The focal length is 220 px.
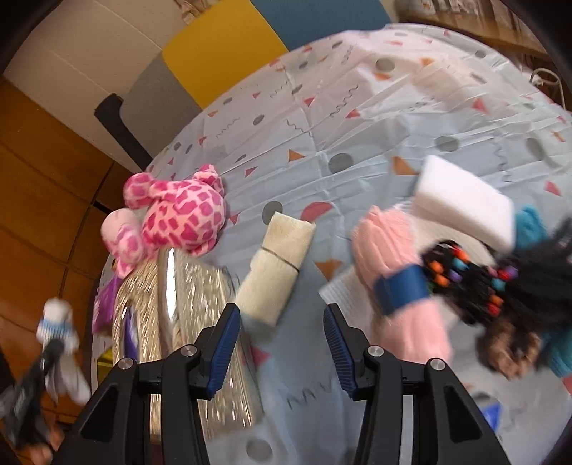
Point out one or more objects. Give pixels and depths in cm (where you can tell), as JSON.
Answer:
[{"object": "blue band", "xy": [397, 275]}, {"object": "glove", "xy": [67, 338]}, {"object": "white sponge block", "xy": [464, 204], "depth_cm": 12.3}, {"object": "beige rolled cloth", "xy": [275, 264], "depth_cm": 20.9}, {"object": "pink plush", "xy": [171, 214], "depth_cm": 23.6}, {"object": "sparkly gold tissue box", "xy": [189, 322], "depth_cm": 15.6}]

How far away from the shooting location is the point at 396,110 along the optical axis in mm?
206

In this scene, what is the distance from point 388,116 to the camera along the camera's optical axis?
209 millimetres

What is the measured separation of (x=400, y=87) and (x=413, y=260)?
256 millimetres

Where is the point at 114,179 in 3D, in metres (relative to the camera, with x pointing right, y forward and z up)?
(-1.097, 1.086, 0.461)

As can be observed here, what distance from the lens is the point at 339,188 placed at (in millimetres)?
227

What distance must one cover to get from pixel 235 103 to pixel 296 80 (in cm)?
17.7

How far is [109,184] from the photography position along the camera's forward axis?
3.437 ft

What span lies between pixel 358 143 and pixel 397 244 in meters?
0.156

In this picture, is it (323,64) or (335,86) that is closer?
(335,86)

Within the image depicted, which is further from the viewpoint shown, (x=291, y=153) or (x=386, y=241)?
(x=291, y=153)

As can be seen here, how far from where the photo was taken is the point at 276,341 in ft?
0.653

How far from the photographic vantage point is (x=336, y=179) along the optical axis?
234mm

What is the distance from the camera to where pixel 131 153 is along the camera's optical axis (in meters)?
0.902

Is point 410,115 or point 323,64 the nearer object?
point 410,115

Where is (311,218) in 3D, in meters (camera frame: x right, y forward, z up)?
(0.032, 0.233, 0.034)

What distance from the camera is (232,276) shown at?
258mm

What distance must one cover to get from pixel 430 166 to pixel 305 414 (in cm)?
24.0
